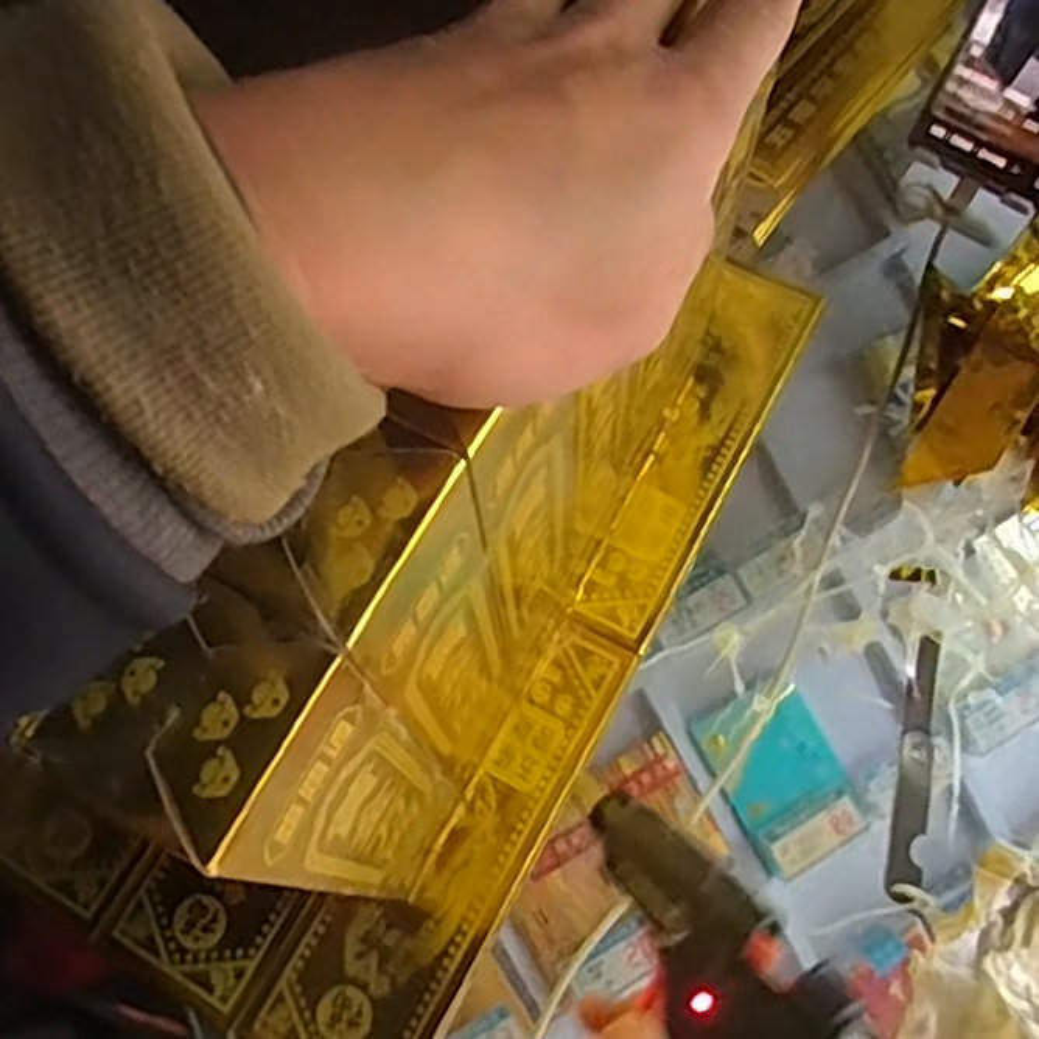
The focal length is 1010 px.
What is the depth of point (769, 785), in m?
0.558
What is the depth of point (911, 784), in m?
0.422
